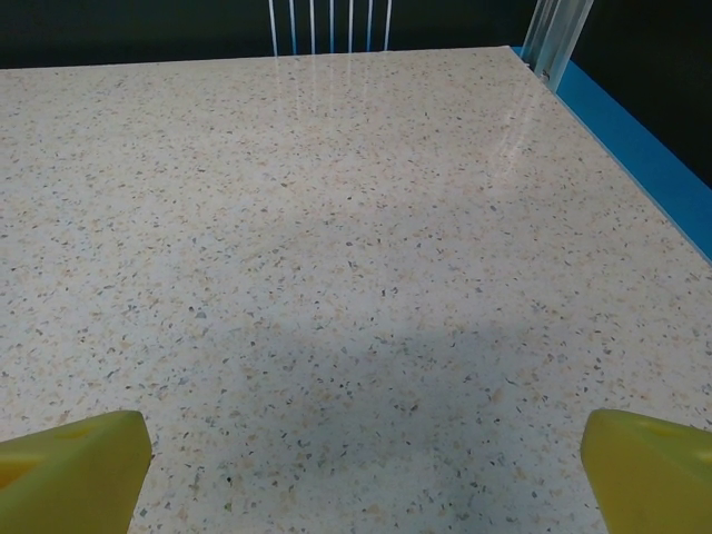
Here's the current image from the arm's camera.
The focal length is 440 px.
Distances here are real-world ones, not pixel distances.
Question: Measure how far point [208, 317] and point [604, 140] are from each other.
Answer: Approximately 335 mm.

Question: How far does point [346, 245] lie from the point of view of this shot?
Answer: About 255 mm from the camera.

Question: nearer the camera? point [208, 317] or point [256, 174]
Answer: Point [208, 317] is in front.

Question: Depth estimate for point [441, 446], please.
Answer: Depth: 184 mm.

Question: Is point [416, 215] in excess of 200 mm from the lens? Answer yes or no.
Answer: yes

